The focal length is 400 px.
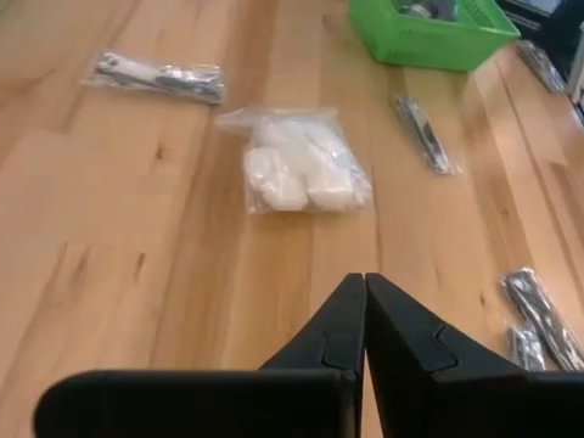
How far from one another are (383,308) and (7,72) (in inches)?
11.46

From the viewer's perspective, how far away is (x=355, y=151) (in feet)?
1.00

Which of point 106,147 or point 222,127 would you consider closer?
point 106,147

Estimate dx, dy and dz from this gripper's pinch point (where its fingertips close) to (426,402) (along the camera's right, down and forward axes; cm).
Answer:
(-0.2, 0.7, -5.1)

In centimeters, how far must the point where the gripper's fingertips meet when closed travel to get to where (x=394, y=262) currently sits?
15.5

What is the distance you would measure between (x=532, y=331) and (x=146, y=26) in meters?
0.37

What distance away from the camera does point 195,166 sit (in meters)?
0.26

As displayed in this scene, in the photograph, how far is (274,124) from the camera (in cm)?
25.9

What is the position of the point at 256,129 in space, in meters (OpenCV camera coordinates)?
(-0.022, -0.058, 0.260)

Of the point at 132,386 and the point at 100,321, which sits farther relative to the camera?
the point at 100,321

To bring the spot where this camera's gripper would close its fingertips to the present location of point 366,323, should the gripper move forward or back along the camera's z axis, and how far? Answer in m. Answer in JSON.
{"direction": "back", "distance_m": 0.025}

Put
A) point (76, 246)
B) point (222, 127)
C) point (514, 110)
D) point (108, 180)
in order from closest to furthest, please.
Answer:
1. point (76, 246)
2. point (108, 180)
3. point (222, 127)
4. point (514, 110)

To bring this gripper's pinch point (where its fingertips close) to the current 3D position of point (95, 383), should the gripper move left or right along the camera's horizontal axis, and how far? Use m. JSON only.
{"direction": "left", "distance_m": 0.039}

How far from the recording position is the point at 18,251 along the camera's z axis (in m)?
0.21

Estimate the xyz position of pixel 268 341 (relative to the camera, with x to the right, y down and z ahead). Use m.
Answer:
(-0.012, 0.064, 0.208)

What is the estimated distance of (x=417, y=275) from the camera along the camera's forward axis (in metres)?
0.25

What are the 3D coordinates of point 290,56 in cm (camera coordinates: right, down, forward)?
(-0.1, -14.3, 34.9)

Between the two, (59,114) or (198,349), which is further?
(59,114)

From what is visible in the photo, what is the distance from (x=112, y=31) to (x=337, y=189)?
0.705ft

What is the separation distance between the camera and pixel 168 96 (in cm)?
28.8

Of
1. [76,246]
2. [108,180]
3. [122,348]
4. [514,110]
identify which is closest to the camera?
[122,348]

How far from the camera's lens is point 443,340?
67 mm

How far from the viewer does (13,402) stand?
172 mm

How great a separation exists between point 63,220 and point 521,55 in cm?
52.8

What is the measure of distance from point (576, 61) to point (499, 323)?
404mm

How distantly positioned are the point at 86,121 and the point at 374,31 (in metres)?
0.26

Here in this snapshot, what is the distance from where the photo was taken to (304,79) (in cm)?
33.7
